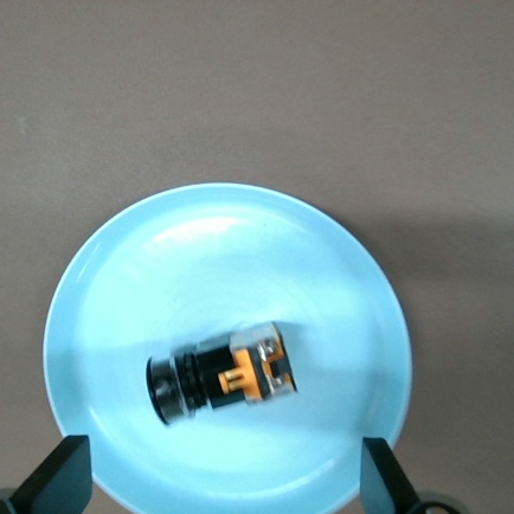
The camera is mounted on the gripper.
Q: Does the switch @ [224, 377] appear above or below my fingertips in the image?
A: Above.
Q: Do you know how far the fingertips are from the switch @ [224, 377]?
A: 0.051 metres.
